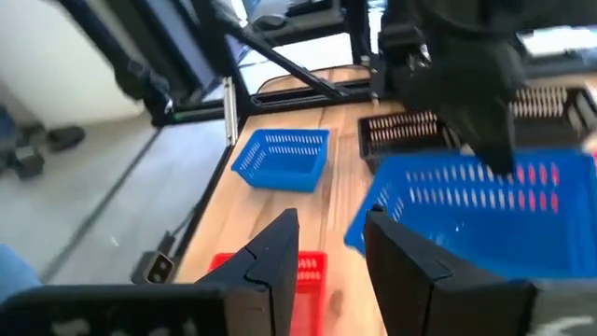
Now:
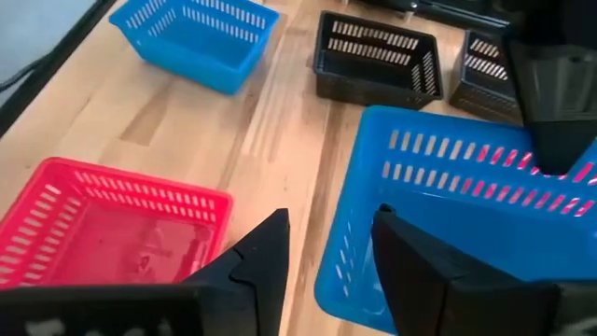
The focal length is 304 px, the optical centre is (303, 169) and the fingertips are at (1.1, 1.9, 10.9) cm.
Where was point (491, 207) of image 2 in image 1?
[493, 211]
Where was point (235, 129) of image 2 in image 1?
[320, 213]
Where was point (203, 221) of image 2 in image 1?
[313, 280]
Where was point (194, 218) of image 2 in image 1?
[305, 280]
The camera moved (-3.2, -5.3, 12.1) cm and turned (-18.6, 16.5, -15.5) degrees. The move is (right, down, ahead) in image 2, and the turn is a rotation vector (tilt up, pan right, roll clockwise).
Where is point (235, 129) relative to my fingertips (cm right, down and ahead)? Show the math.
Match in image 1: (320, 213)
Lens distortion: small
With the camera's turn undone = (320, 213) rotated by (18.6, -16.5, 15.5) degrees = (232, 105)
Shift in y = 105 - 129 = -24 px
Pixels from centre = 105 - 169 = -64 px
Depth = (focal length × move down - pixels from centre × move ahead) / shift = (304 × (-5.3) - (-64) × 12.1) / (-24) = (-1611.2 - (-774.4)) / (-24) = -836.8 / (-24) = 34.9 cm
Right of the camera = (x - centre x) × depth / focal length = (235 - 303) × 34.9 / 304 = -7.8 cm
Down from the camera = (y - centre y) × depth / focal length = (129 - 169) × 34.9 / 304 = -4.6 cm
Offset = (right, down, depth) - fingertips = (-7.8, -4.6, 34.9) - (1.1, 1.9, 10.9) = (-8.9, -6.5, 24.0) cm
Would the fingertips close on that exact spot? no
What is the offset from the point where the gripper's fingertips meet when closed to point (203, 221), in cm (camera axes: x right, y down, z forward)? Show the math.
Match in image 1: (313, 280)
Lens distortion: small
With the camera's turn undone = (313, 280) rotated by (18.6, -16.5, 15.5) degrees = (209, 166)
Shift in y = 166 - 221 = -55 px
Pixels from centre = 166 - 169 = -3 px
Depth = (focal length × move down - pixels from centre × move ahead) / shift = (304 × (-5.3) - (-3) × 12.1) / (-55) = (-1611.2 - (-36.3)) / (-55) = -1574.9 / (-55) = 28.6 cm
Right of the camera = (x - centre x) × depth / focal length = (203 - 303) × 28.6 / 304 = -9.4 cm
Down from the camera = (y - centre y) × depth / focal length = (221 - 169) × 28.6 / 304 = 4.9 cm
Offset = (right, down, depth) - fingertips = (-9.4, 4.9, 28.6) - (1.1, 1.9, 10.9) = (-10.5, 3.0, 17.7) cm
Would the fingertips close on that exact spot? no
